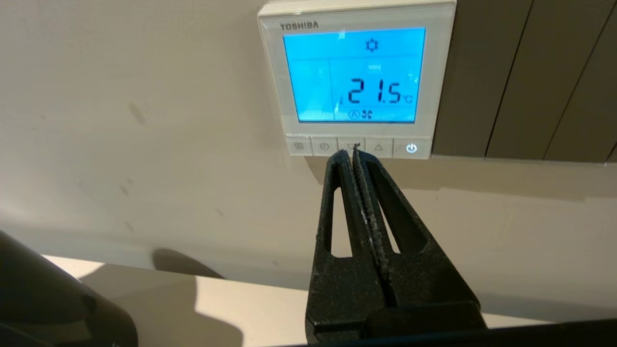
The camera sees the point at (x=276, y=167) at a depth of 22.3cm.
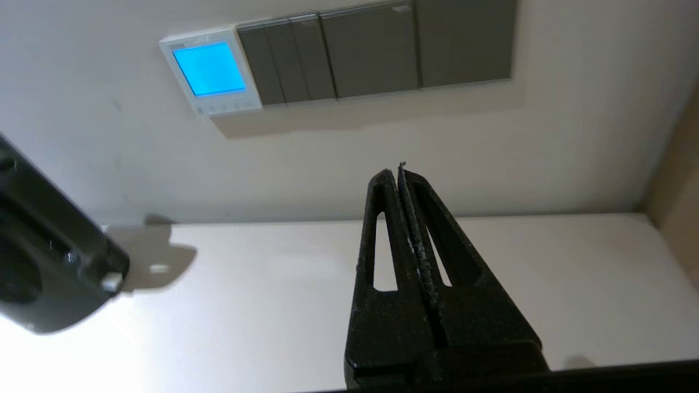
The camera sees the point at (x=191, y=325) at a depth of 41.1cm.
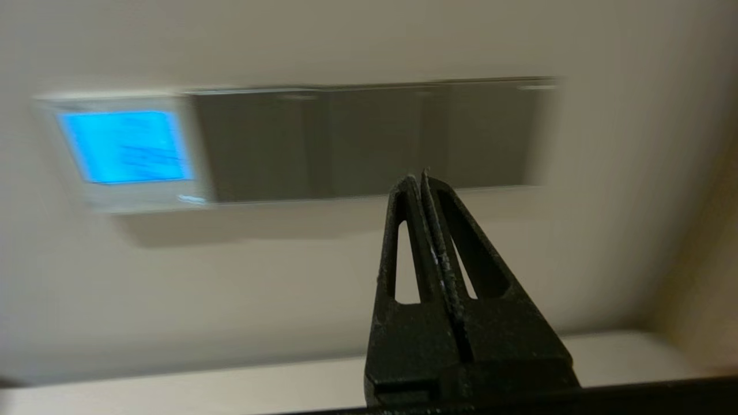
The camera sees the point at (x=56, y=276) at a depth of 31.5cm.
